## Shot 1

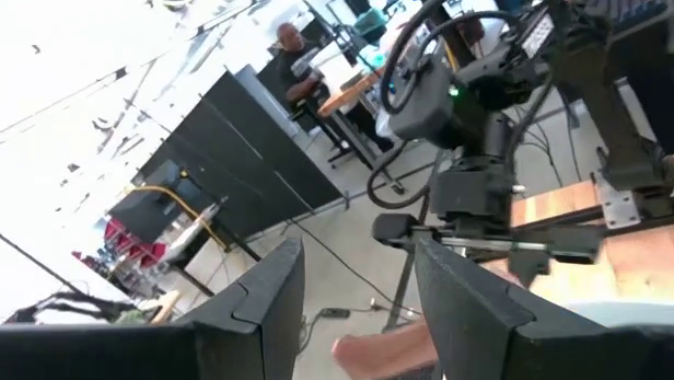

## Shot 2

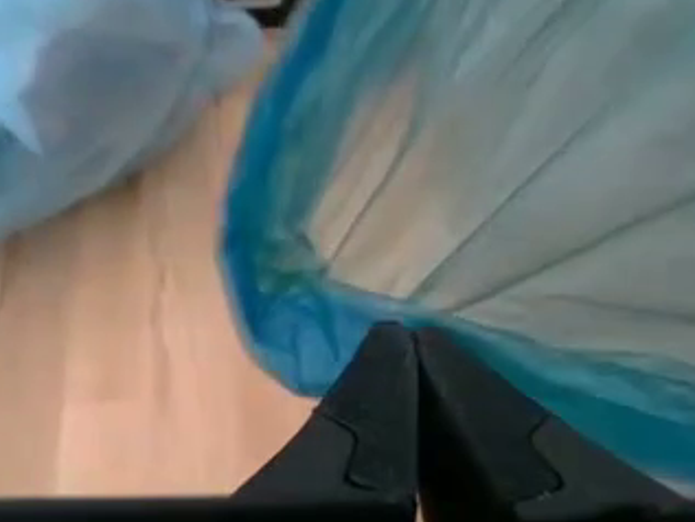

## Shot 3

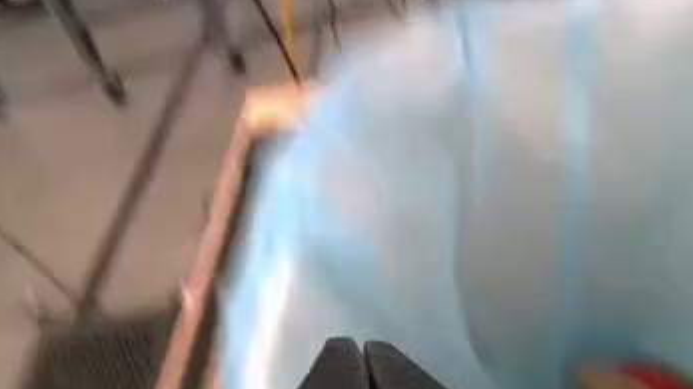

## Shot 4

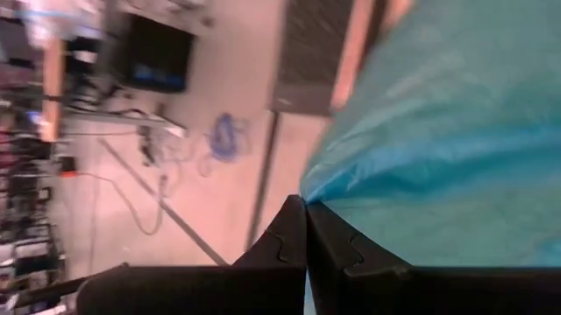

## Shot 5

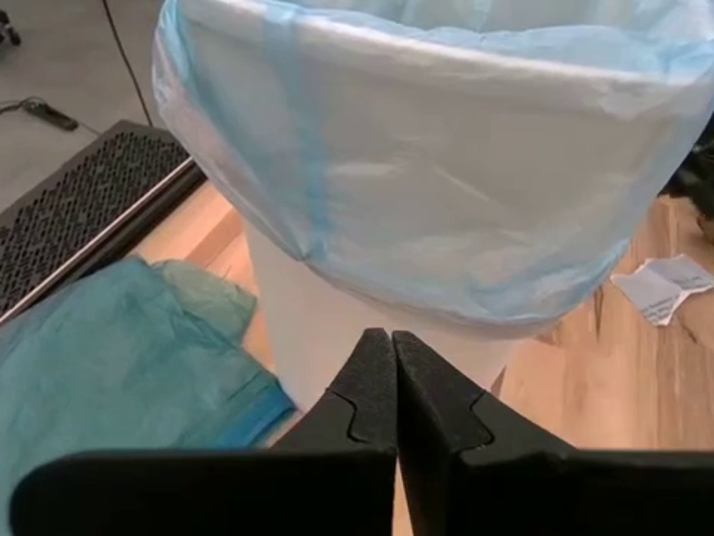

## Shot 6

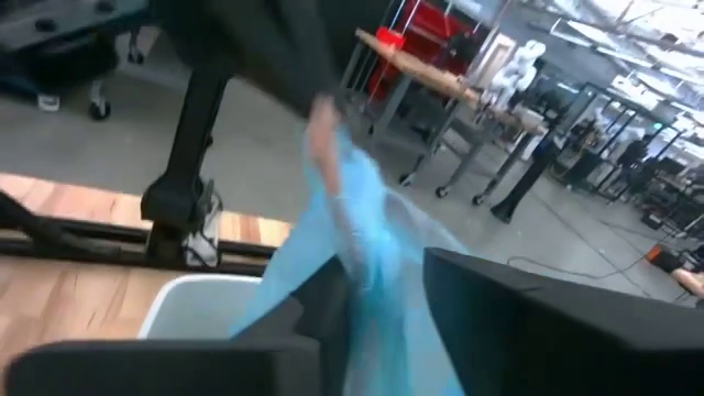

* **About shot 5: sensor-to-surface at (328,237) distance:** 0.6 ft
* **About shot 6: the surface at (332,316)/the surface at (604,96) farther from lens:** the surface at (604,96)
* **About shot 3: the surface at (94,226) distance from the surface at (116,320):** 4.6 ft
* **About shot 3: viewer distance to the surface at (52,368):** 3.0 ft
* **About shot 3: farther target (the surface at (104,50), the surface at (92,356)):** the surface at (104,50)
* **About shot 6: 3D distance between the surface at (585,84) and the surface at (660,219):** 7.9 ft
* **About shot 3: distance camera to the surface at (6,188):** 8.7 ft
